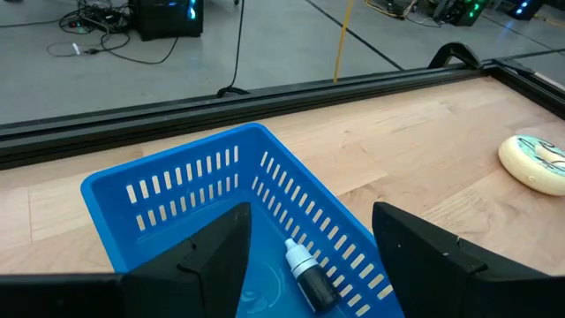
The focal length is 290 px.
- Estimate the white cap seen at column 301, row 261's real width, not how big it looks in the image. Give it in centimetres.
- 1.4 centimetres
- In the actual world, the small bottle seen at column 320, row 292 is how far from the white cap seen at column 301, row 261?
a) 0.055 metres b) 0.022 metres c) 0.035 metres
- b
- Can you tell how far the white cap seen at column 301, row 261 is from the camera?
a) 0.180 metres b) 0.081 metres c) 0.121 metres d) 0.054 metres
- a
